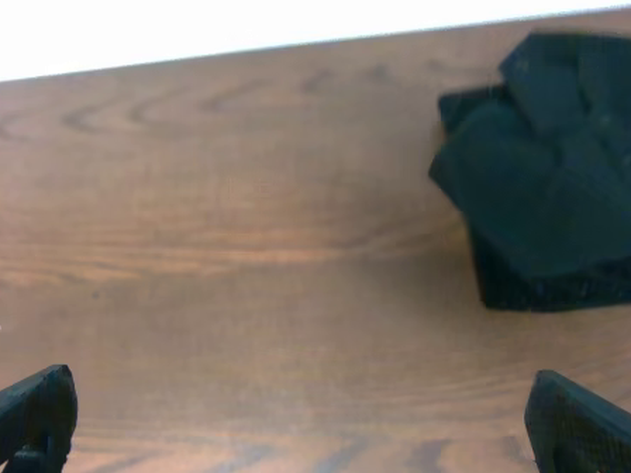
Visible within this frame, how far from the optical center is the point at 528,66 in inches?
16.54

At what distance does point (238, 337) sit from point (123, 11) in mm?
461

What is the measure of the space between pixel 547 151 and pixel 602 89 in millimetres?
81

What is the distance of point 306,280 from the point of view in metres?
0.484

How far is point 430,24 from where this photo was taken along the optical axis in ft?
2.124

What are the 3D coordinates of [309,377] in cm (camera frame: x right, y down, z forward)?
(-0.6, 13.5, 43.6)

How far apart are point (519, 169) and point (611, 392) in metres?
0.214

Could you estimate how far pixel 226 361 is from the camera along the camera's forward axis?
45.0 cm

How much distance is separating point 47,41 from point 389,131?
1.624ft

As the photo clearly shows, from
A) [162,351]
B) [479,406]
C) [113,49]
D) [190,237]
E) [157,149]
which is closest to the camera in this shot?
[479,406]

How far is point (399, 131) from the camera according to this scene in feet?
1.863

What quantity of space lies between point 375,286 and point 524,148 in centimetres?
19.1

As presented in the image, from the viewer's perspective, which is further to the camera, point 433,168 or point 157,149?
point 157,149

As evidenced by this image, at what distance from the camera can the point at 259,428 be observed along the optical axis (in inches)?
16.47

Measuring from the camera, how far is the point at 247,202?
1.762ft

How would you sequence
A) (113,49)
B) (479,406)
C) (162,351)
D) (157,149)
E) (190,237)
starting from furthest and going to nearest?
(113,49) > (157,149) > (190,237) > (162,351) > (479,406)

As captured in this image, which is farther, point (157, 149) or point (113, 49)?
point (113, 49)

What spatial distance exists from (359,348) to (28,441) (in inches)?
15.21

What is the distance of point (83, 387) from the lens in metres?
0.448

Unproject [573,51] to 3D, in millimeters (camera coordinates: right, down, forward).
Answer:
(241, -173, 431)

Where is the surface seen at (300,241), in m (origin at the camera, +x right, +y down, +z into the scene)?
(-0.017, 0.006, 0.507)

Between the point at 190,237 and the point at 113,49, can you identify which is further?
the point at 113,49

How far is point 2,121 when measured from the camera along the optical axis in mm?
635
